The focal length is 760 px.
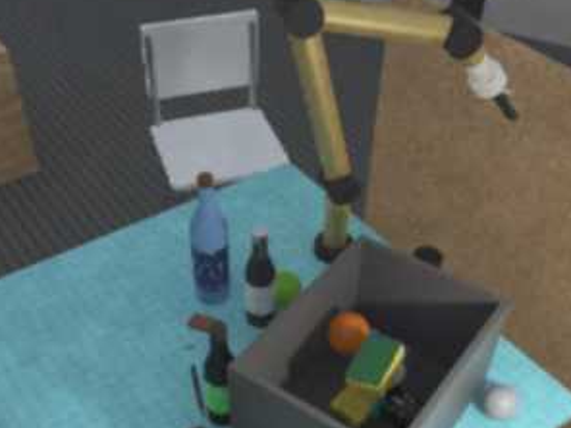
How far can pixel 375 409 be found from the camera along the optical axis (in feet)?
4.24

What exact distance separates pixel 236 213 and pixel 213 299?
1.022 ft

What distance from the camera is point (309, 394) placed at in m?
1.39

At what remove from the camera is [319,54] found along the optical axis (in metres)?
1.37

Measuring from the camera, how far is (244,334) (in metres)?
1.51

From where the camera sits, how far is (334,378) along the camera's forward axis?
4.672ft

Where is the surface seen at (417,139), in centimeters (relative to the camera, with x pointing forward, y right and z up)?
(201.1, 34.1, 18.8)

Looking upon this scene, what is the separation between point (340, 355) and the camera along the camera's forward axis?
1470mm

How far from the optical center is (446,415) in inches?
48.25

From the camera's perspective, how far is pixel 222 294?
61.64 inches

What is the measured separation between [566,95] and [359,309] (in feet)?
1.97

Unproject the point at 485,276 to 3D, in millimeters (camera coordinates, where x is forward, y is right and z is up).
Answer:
(1972, 517, -164)

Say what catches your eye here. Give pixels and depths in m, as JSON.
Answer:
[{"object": "bottle", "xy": [259, 282], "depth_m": 1.445}, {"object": "sponge", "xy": [375, 367], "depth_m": 1.227}]

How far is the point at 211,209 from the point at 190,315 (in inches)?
9.75
